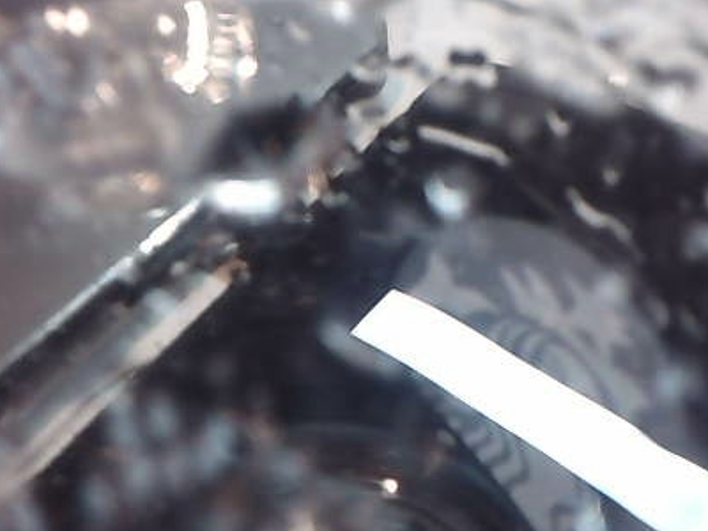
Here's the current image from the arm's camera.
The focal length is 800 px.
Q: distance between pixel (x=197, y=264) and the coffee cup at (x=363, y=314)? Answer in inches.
approx. 1.6 inches
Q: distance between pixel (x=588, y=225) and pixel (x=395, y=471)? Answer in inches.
approx. 3.0 inches
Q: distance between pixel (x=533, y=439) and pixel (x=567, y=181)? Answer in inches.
approx. 2.8 inches
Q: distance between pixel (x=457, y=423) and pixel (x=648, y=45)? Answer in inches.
approx. 5.2 inches
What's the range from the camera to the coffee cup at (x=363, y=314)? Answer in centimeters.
approx. 17.5 centimeters
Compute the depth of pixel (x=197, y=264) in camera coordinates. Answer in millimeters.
approx. 185 millimeters
